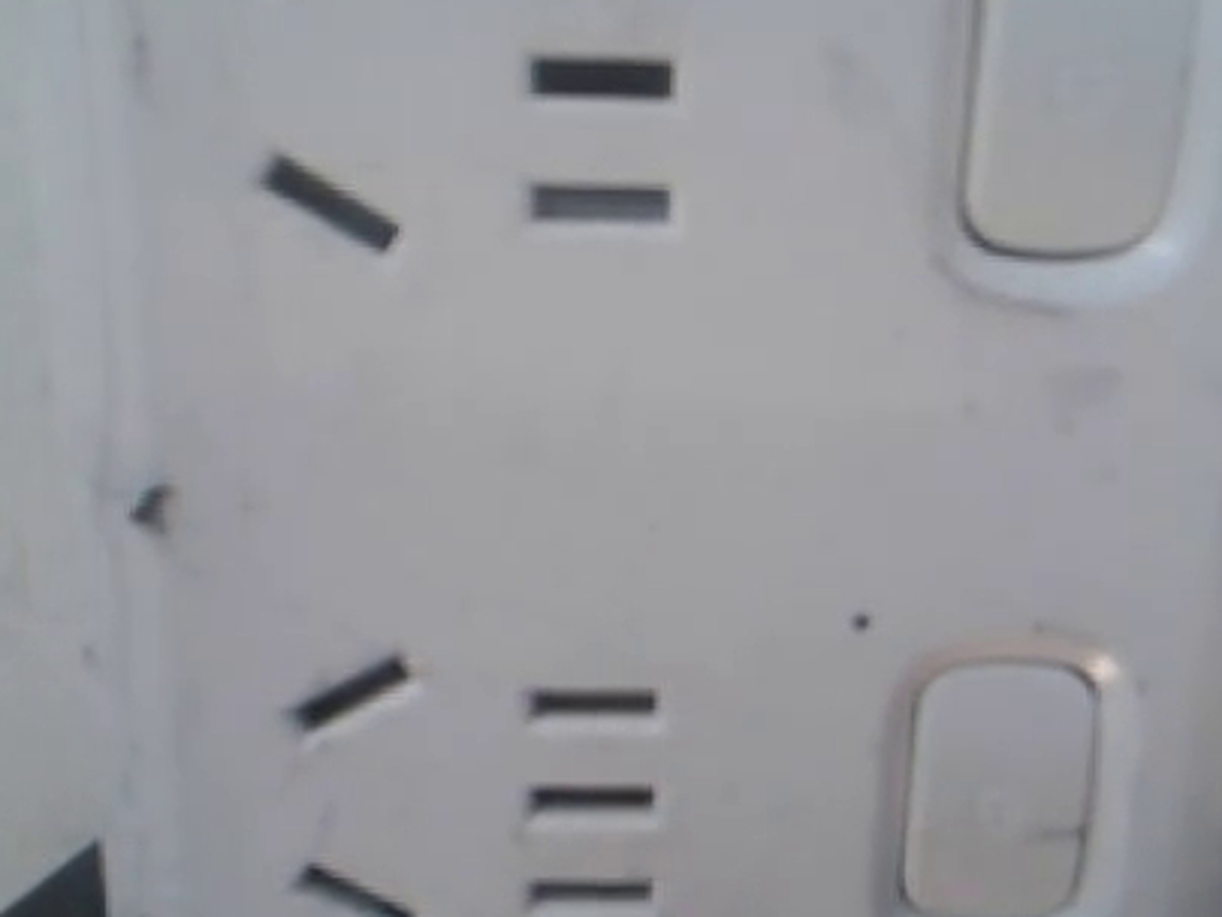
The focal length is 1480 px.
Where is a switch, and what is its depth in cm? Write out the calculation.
Position in the image: (1084, 58)
Endpoints: (976, 71), (1186, 93)
Size in pixels = √((1186 - 976)² + (93 - 71)²) = 211 px
True size ≈ 1.0 cm
Distance = focal length × true size / size in pixels = 1480 × 1.0 / 211 = 7.0 cm
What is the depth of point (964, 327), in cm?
7.5
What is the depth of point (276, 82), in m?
0.071
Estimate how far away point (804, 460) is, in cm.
7.7
